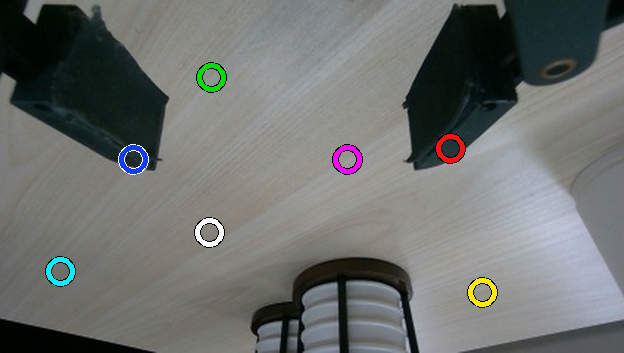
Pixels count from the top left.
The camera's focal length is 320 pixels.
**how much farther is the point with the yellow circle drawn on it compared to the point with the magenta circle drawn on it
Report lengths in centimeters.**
12.2

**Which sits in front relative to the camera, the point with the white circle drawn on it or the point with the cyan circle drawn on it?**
point with the white circle drawn on it

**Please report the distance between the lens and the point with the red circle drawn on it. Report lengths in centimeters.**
8.1

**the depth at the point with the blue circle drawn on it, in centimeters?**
8.5

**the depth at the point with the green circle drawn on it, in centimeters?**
14.5

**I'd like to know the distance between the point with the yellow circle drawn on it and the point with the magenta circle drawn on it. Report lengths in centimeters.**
22.3

